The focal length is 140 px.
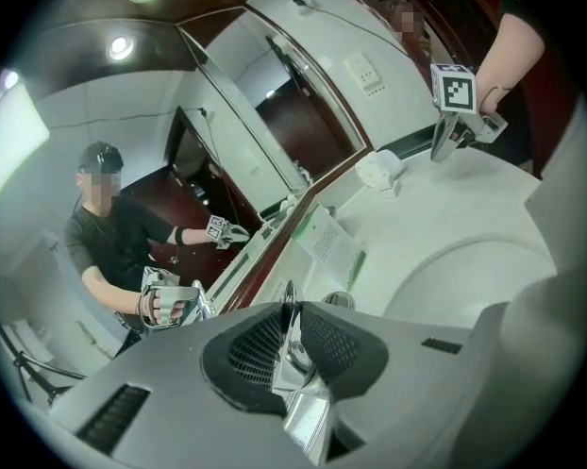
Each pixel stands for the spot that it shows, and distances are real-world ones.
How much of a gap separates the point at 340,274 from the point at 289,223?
165 millimetres

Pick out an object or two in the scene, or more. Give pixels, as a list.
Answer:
- chrome lever handle [297, 360]

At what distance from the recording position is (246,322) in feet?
0.24

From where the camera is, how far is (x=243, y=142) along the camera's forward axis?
0.73 m

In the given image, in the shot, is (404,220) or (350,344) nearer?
(350,344)

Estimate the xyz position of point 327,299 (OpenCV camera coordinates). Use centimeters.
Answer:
(6.3, 12.2, 25.0)

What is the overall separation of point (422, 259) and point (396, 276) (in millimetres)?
53

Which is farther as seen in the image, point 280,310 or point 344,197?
point 344,197

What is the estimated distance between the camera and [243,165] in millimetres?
847

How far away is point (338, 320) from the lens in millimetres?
74

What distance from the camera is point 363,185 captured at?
21.04 inches

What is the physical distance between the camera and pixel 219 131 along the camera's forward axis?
0.73m

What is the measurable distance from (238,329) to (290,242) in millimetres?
253

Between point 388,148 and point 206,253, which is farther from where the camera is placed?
point 206,253

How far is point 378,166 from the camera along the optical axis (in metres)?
0.42

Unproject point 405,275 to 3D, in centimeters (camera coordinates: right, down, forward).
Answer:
(18.3, 6.8, 19.6)

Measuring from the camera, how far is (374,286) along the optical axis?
0.22 m

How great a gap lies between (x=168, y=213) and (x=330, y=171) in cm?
150.5
